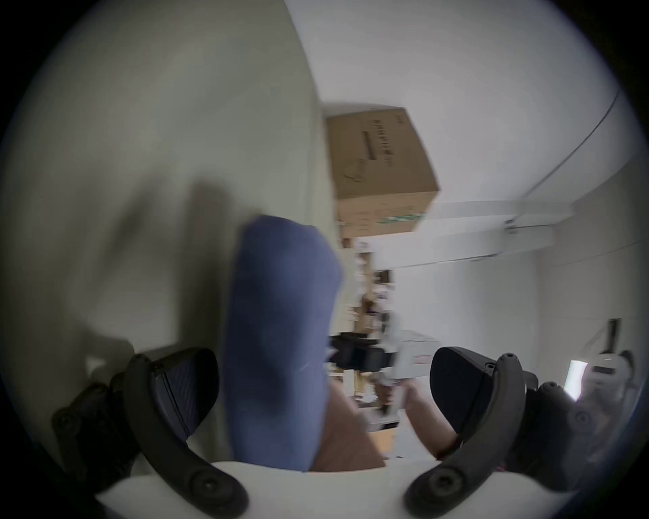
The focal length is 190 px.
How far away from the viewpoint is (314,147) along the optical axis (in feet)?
1.348

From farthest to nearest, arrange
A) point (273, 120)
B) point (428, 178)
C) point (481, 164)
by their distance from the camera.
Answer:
point (481, 164) → point (428, 178) → point (273, 120)

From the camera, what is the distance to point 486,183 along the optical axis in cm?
152.1

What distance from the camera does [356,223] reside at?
104.5 centimetres

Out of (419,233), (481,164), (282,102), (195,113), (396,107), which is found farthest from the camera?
(419,233)

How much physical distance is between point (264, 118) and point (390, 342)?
13.12 inches

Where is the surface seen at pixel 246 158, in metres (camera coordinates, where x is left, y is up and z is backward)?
(0.055, 0.072, -0.117)

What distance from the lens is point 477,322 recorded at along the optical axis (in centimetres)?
263.9

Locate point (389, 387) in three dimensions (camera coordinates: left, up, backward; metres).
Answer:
(-0.109, -0.214, -0.267)

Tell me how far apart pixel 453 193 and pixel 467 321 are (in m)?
2.298

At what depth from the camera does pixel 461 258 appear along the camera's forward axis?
2.798 meters

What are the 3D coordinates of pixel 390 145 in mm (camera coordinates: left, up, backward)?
(-324, 569, -808)

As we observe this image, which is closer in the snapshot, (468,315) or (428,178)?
(428,178)

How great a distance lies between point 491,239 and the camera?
2.724 metres

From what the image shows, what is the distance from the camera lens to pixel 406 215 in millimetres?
970

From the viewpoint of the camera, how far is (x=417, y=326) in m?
2.841

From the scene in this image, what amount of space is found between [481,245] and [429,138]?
277.3 cm

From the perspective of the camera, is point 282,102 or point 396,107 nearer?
point 282,102

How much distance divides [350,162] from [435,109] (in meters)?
0.719

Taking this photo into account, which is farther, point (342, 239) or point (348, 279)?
point (342, 239)

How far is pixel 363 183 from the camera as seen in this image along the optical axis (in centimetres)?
78.9

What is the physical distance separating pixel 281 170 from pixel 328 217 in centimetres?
35.0

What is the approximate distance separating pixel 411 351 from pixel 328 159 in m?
0.826
